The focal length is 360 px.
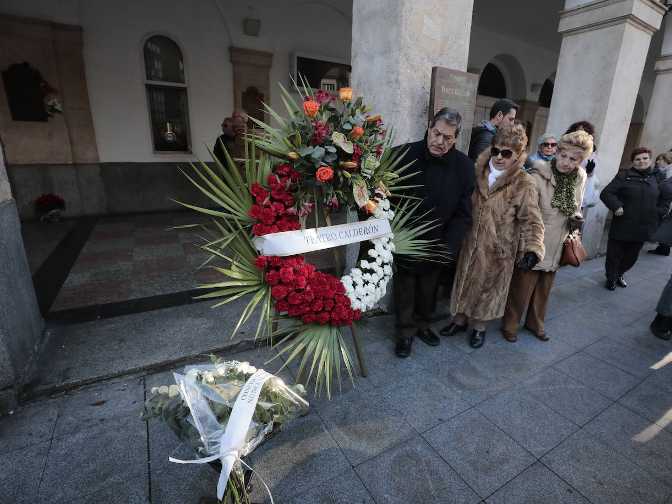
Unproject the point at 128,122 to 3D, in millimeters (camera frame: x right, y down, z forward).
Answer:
(-4156, -2588, 7315)

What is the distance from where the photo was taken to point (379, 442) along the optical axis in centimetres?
216

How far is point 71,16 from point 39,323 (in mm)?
6166

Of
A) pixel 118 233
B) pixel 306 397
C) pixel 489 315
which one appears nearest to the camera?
pixel 306 397

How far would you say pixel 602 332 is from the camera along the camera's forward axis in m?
3.60

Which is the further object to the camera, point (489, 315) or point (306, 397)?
point (489, 315)

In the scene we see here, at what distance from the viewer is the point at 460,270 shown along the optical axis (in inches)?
127

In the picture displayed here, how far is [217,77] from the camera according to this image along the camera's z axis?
304 inches

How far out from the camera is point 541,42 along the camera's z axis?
10.9m

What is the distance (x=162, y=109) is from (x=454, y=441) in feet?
26.8

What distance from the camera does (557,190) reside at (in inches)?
124

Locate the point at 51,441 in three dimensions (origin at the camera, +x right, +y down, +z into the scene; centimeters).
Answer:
(-163, 109, 210)

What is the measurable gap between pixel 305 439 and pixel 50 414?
1.61 m

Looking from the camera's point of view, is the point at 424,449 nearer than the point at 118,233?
Yes

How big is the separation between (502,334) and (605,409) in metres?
1.05

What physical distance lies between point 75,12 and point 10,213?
5.83m

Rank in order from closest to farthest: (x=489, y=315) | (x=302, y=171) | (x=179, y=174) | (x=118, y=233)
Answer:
(x=302, y=171) < (x=489, y=315) < (x=118, y=233) < (x=179, y=174)

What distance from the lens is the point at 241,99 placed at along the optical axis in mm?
7929

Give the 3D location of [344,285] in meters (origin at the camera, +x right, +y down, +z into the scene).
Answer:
(0.05, 0.20, 2.19)

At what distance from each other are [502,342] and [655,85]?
7.52m

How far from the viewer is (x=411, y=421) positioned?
2.33 metres

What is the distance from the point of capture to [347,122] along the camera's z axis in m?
1.97

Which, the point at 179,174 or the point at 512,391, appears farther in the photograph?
the point at 179,174
